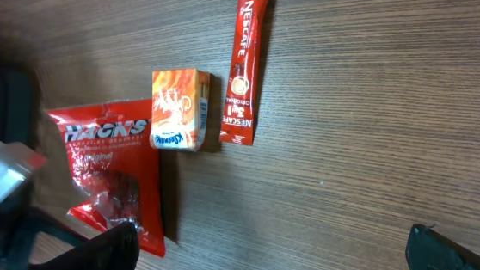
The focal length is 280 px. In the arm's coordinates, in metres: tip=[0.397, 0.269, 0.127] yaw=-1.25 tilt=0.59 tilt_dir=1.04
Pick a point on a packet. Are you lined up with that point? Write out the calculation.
Packet: at (104, 129)
Going straight down, the gripper lands at: (343, 180)
Offset right in the picture: about -0.226 m
Offset up in the picture: about 0.040 m
Picture right, in the arm's axes = (cos(yaw), sin(yaw)) = (cos(-1.25), sin(-1.25)) = (0.315, -0.949)
Picture up, in the arm's axes = (-sin(yaw), cos(yaw)) = (0.949, 0.315)
Move = offset right * picture right + offset up * picture up = -0.226 * (0.315, -0.949) + 0.040 * (0.949, 0.315) = (-0.033, 0.227) m
Goal = tip + move = (0.397, 0.269) + (-0.033, 0.227) = (0.364, 0.496) m
Length of the move = sqrt((-0.033)^2 + 0.227^2) = 0.229 m
Lined up (within 0.02 m)? 0.229 >= 0.02, so no
